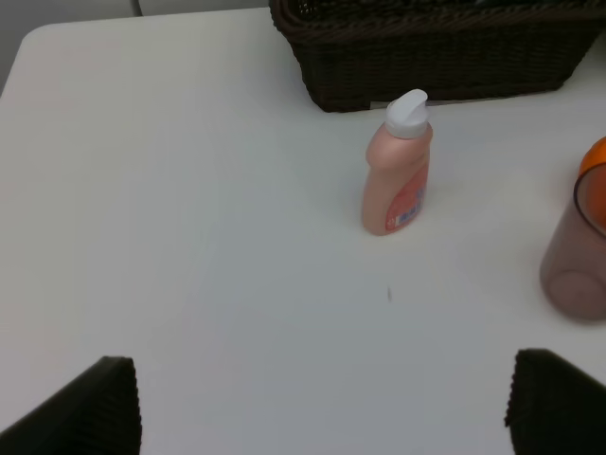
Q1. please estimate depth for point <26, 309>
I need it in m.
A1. 0.458 m

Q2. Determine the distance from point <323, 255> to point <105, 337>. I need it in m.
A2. 0.179 m

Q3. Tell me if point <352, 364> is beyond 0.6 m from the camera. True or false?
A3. false

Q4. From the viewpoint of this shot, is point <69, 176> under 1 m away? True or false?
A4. true

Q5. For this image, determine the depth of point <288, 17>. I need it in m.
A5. 0.494 m

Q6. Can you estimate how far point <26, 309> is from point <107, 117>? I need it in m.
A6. 0.223 m

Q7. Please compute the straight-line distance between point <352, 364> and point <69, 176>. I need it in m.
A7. 0.321 m

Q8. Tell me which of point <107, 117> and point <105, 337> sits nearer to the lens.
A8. point <105, 337>

